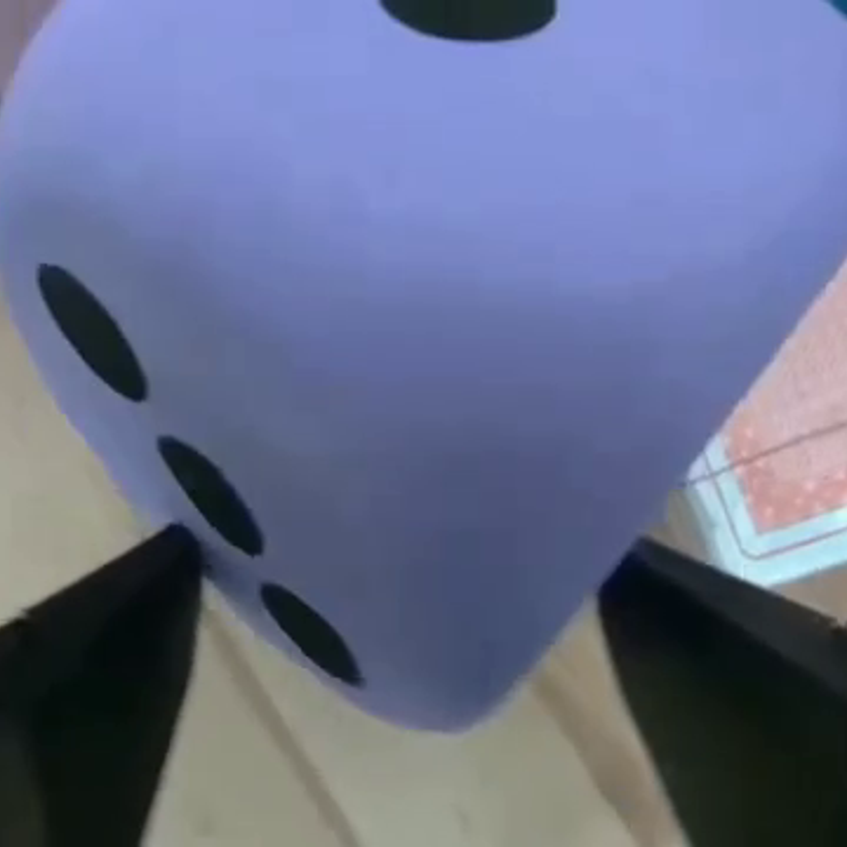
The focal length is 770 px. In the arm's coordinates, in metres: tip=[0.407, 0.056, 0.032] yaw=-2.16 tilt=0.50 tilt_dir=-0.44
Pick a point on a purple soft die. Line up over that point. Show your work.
Purple soft die: pixel (419, 250)
Where the gripper would land: (404, 556)
Offset right in the picture ~ 0.000 m
Offset up in the picture ~ 0.024 m
Picture right, in the arm's axes = (cos(yaw), sin(yaw)) = (cos(-2.16), sin(-2.16)) = (-0.556, -0.831)
Picture up, in the arm's axes = (-sin(yaw), cos(yaw)) = (0.831, -0.556)
Move = offset right * picture right + offset up * picture up = 0.000 * (-0.556, -0.831) + 0.024 * (0.831, -0.556) = (0.020, -0.013) m
Target = tip + move = (0.407, 0.056) + (0.020, -0.013) = (0.427, 0.043) m
Length of the move = sqrt(0.020**2 + (-0.013)**2) = 0.024 m
Lined up before the move (within 0.02 m)? 0.024 >= 0.02, so no
